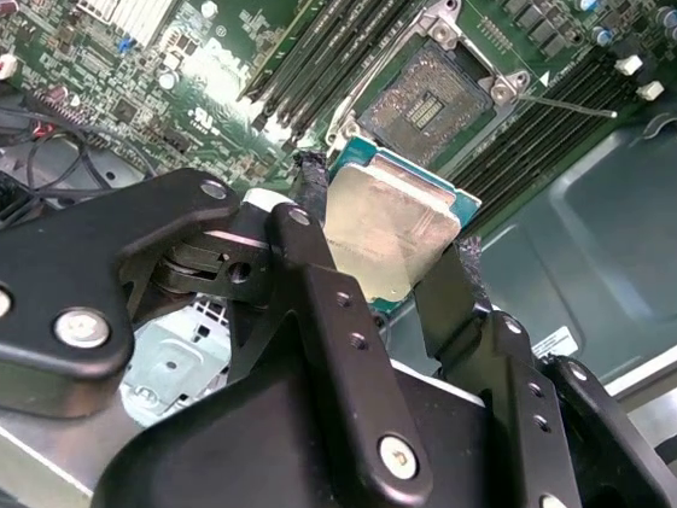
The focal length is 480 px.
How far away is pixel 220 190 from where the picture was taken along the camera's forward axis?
0.345 ft

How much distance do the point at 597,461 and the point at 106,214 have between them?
106 mm

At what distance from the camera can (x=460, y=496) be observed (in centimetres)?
7.0

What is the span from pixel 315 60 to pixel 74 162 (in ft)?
0.528

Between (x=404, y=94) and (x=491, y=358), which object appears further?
(x=404, y=94)

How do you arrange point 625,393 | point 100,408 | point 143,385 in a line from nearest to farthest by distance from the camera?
point 100,408
point 625,393
point 143,385

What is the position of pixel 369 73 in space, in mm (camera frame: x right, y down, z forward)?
(17, -98, 259)

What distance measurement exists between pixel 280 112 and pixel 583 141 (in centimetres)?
17.6

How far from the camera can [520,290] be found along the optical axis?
0.861 feet

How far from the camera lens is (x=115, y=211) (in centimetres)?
8.3

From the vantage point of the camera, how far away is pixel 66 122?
11.02 inches

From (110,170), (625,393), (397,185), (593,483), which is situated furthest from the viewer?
(110,170)

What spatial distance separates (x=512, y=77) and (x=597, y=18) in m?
0.048

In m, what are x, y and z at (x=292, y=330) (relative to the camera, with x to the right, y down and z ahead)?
(-0.008, 0.014, 0.087)

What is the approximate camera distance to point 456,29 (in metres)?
0.245

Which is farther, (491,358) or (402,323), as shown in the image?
(402,323)

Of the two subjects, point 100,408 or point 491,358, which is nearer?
point 100,408

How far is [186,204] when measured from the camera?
3.74 inches

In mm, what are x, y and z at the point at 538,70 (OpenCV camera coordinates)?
(108, -99, 256)

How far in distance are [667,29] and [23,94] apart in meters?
0.353

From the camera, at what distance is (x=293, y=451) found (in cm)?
6.3

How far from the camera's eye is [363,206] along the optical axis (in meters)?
0.140

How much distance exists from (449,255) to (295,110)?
0.517 feet
